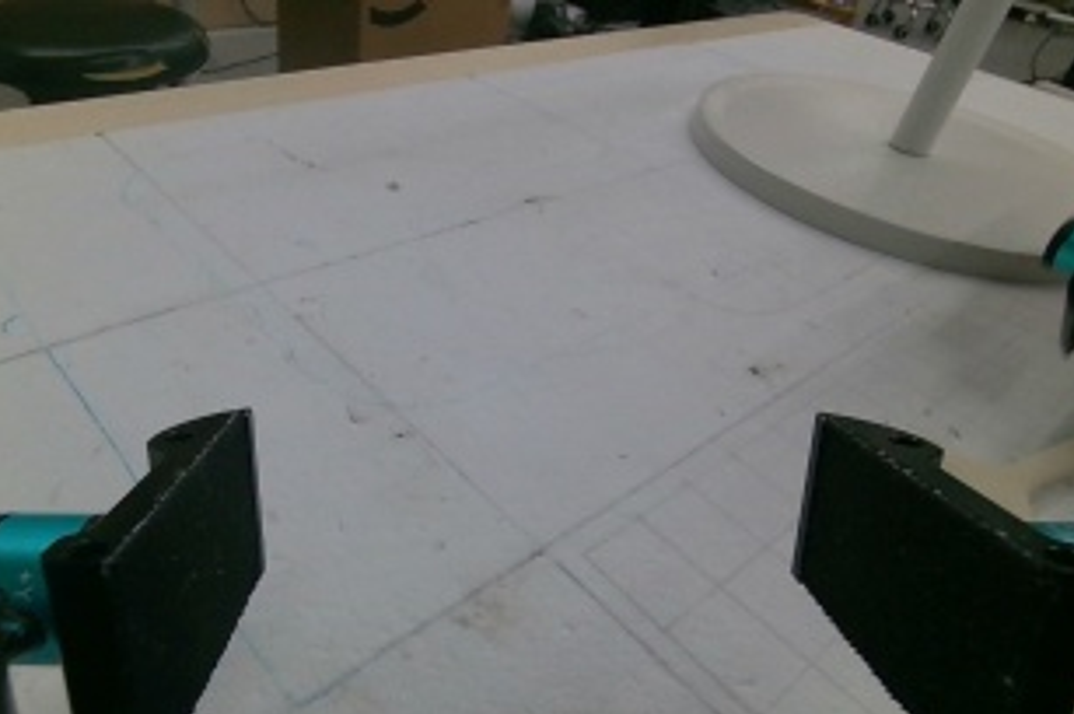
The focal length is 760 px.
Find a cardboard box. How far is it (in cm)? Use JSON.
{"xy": [358, 40], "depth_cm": 160.2}
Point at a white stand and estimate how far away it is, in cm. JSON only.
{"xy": [963, 208], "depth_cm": 32.8}
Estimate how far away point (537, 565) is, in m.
0.170
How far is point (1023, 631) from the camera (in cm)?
6.5
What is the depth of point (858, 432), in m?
0.092
